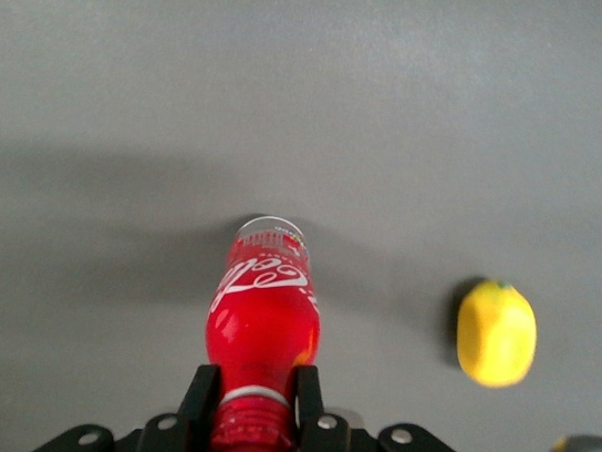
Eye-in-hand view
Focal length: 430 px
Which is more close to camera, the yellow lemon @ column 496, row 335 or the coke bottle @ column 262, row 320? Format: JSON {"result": "coke bottle"}
